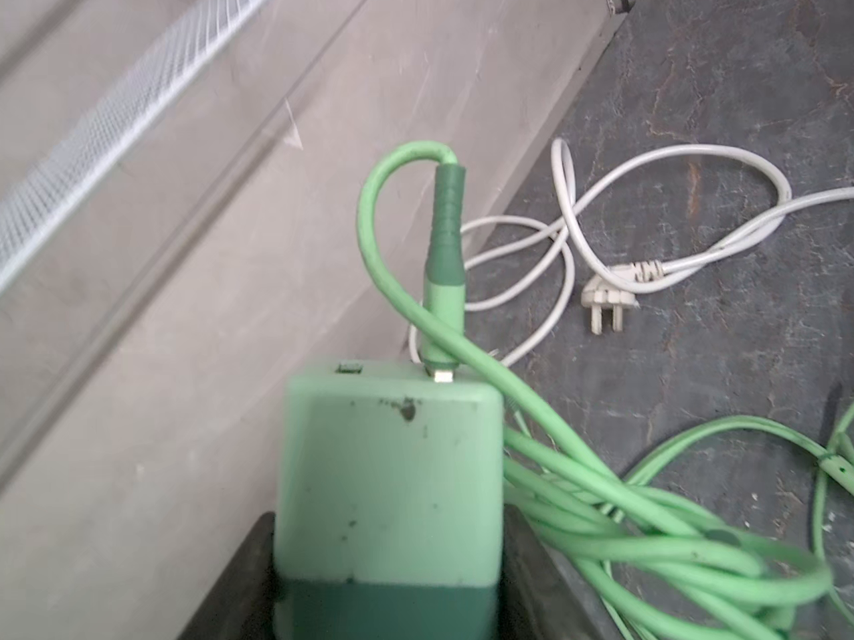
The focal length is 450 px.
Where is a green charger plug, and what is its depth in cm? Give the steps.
Pixel: (387, 524)
Edge pixels: (279, 496), (502, 501)
Size in the image = √((502 - 279)² + (501 - 496)²) = 223 px
Physical size ≈ 3.9 cm
Distance from the camera = focal length · physical size / size in the image = 450 · 3.9 / 223 = 7.9 cm
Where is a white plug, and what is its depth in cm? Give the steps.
Pixel: (602, 298)
Edge pixels: (592, 332), (615, 287)
Size in the image = √((615 - 592)² + (332 - 287)²) = 51 px
Physical size ≈ 3.6 cm
Distance from the camera = focal length · physical size / size in the image = 450 · 3.6 / 51 = 31.8 cm
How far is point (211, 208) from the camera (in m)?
0.327
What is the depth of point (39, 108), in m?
0.258
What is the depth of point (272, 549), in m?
0.080
